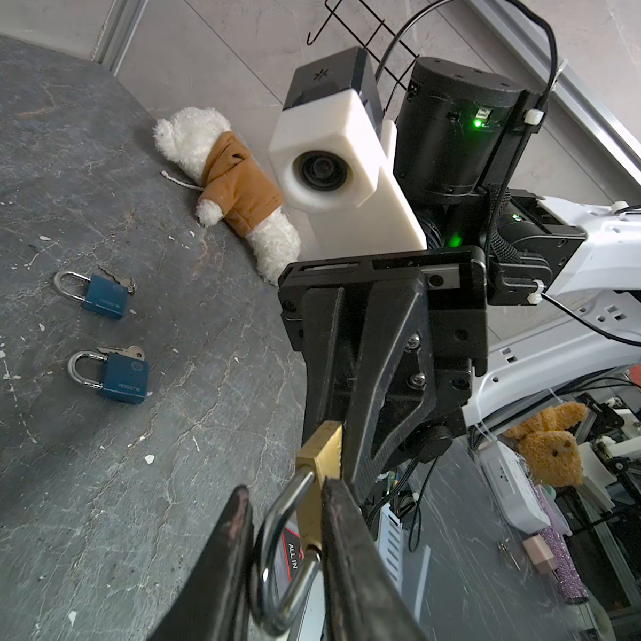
<question>How far does the arm still need to advance before the fingertips are even with the blue padlock located at (x=124, y=372), in mm? Leave out the unit.</question>
<answer>188</answer>
<question>Lateral shift needed to align the end effector with the blue padlock located at (x=124, y=372), in mm? Leave out the unit. Positive means right.</question>
<answer>-136</answer>
